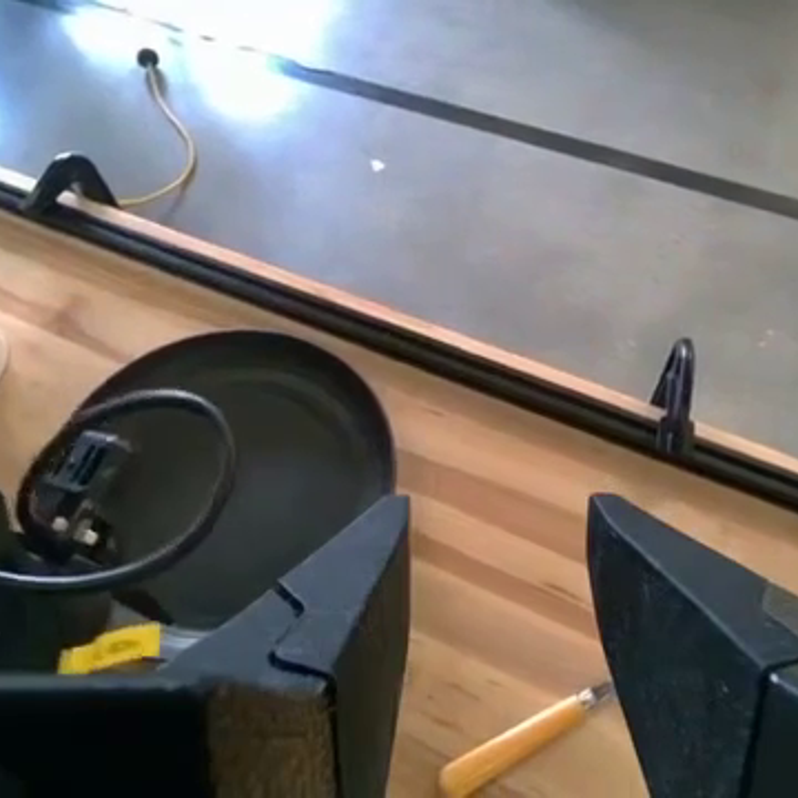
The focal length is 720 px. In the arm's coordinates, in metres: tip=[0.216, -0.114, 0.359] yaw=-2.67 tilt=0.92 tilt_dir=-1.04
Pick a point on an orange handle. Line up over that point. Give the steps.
Orange handle: at (526, 739)
Spot straight below the gripper: (504, 767)
Gap right in the image ≈ 0.014 m
Gap up in the image ≈ 0.016 m
Image right, in the arm's axes = (cos(yaw), sin(yaw)) = (cos(-2.67), sin(-2.67)) = (-0.891, -0.454)
Image up, in the arm's axes = (-sin(yaw), cos(yaw)) = (0.454, -0.891)
Move = gap right × image right + gap up × image up = 0.014 × (-0.891, -0.454) + 0.016 × (0.454, -0.891) = (-0.005, -0.021) m
Goal = tip + move = (0.216, -0.114) + (-0.005, -0.021) = (0.211, -0.135) m
Length of the move = √((-0.005)² + (-0.021)²) = 0.022 m
Lined up before moving (within 0.02 m)? 0.022 ≥ 0.02, so no
